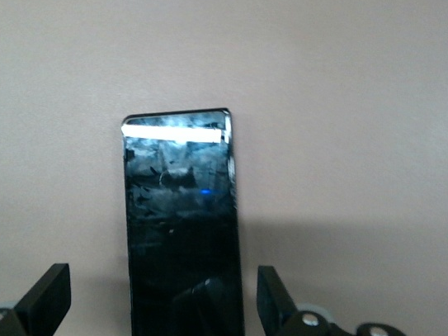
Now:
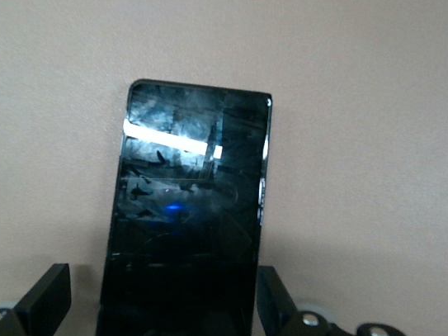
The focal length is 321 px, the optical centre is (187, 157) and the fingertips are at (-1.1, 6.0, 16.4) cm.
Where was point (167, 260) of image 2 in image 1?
[172, 245]
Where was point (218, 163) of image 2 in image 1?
[196, 167]
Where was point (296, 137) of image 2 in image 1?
[256, 135]
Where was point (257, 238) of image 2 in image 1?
[234, 220]
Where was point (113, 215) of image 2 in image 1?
[127, 218]
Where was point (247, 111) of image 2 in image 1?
[211, 124]
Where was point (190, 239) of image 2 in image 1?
[185, 228]
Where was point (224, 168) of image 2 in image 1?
[201, 171]
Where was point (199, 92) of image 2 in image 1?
[173, 117]
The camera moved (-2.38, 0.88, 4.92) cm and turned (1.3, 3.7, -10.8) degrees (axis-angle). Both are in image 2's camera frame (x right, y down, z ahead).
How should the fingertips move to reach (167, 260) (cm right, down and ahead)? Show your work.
Match in image 1: (172, 245)
Lens distortion: small
Without the rotation = (172, 245) rotated by (-1.3, -3.7, 10.8) degrees = (134, 247)
Shift in x = 134 - 167 = -33 px
Pixels from centre = 134 - 187 = -53 px
Depth = (focal length · move right - pixels from centre · move ahead) / shift = (321 · (-2.38) - (-53) · 4.92) / (-33) = (-763.98 - (-260.76)) / (-33) = -503.22 / (-33) = 15.2 cm
Right of the camera = (x - centre x) · depth / focal length = (167 - 187) · 15.2 / 321 = -0.9 cm
Down from the camera = (y - centre y) · depth / focal length = (260 - 157) · 15.2 / 321 = 4.9 cm
From the fingertips = (right, down, depth) - fingertips = (-0.9, 4.9, 15.2) - (-1.1, 6.0, 16.4) = (0.2, -1.1, -1.2) cm
Between the fingers? maybe
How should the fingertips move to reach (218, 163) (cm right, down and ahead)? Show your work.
Match in image 1: (196, 167)
Lens distortion: small
Without the rotation = (196, 167) rotated by (-1.3, -3.7, 10.8) degrees = (173, 174)
Shift in x = 173 - 218 = -45 px
Pixels from centre = 173 - 187 = -14 px
Depth = (focal length · move right - pixels from centre · move ahead) / shift = (321 · (-2.38) - (-14) · 4.92) / (-45) = (-763.98 - (-68.88)) / (-45) = -695.1 / (-45) = 15.4 cm
Right of the camera = (x - centre x) · depth / focal length = (218 - 187) · 15.4 / 321 = 1.5 cm
Down from the camera = (y - centre y) · depth / focal length = (163 - 157) · 15.4 / 321 = 0.3 cm
From the fingertips = (right, down, depth) - fingertips = (1.5, 0.3, 15.4) - (-1.1, 6.0, 16.4) = (2.6, -5.7, -1.0) cm
Between the fingers? no
